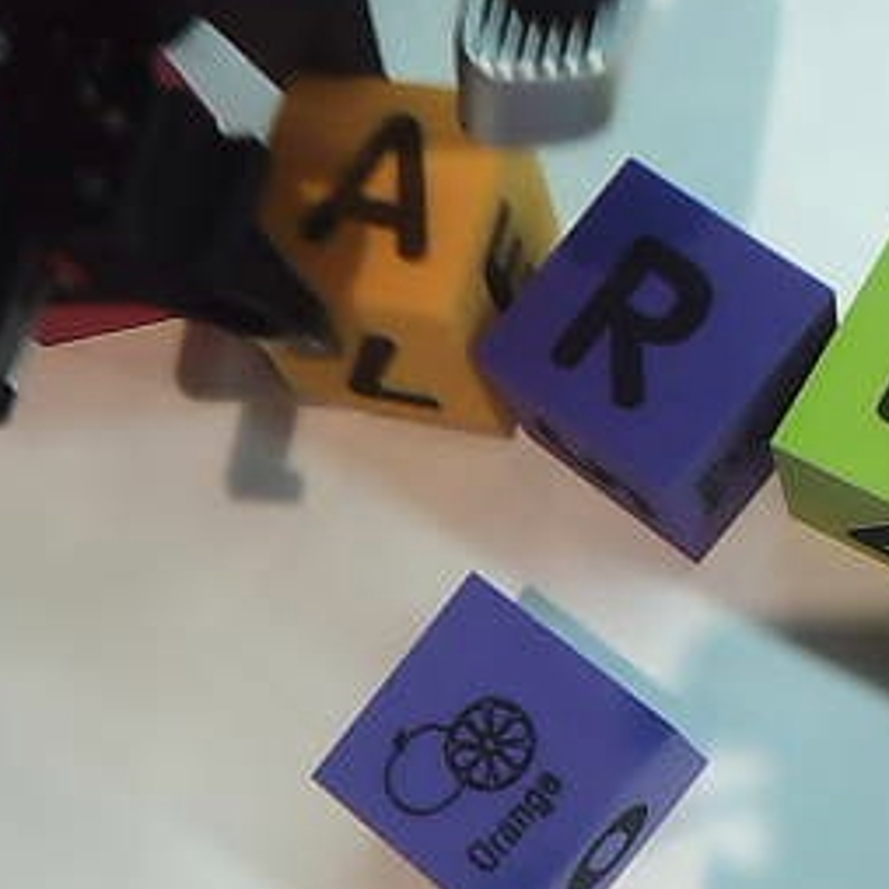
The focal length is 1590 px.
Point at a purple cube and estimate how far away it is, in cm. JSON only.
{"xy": [663, 337], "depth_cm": 31.3}
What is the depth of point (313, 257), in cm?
32.6
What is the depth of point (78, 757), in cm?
38.8
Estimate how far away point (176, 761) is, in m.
0.381
